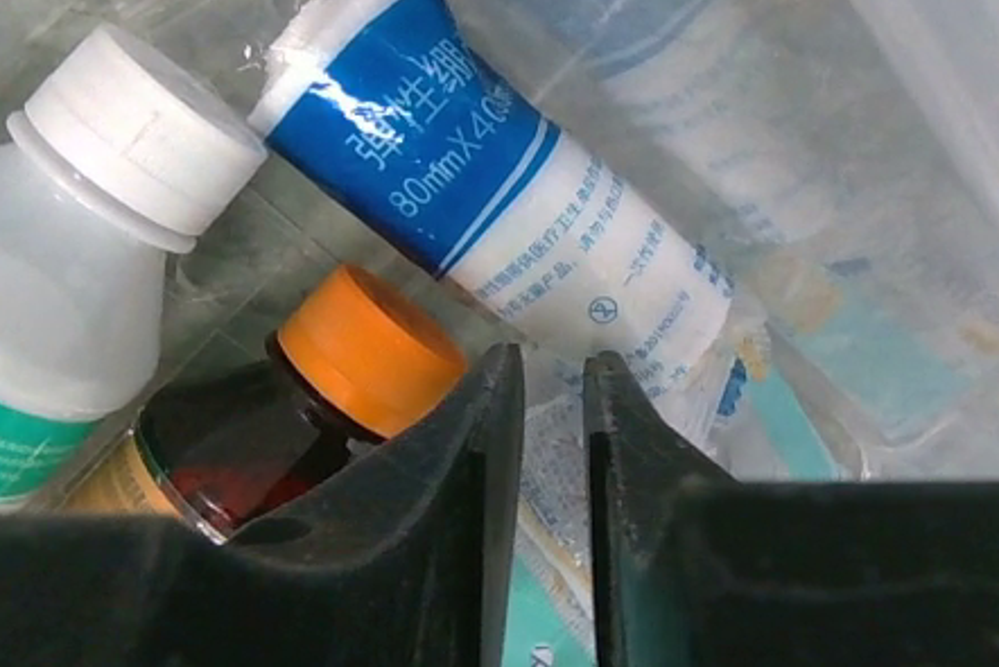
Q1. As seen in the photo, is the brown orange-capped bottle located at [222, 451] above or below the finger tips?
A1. Below

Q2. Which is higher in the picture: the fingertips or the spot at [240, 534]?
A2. The fingertips

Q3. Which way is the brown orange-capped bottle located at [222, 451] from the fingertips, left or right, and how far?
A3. Left by 5.2 centimeters

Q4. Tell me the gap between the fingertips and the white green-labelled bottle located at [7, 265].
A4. 8.2 centimeters

